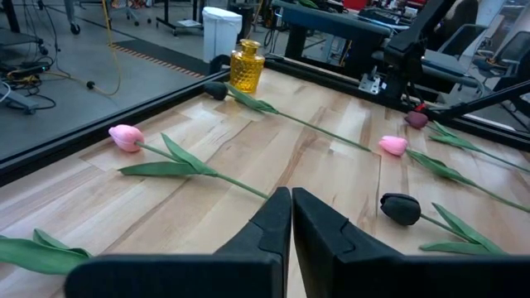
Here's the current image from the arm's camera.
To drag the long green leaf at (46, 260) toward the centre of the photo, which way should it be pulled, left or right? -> right
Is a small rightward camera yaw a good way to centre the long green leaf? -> no
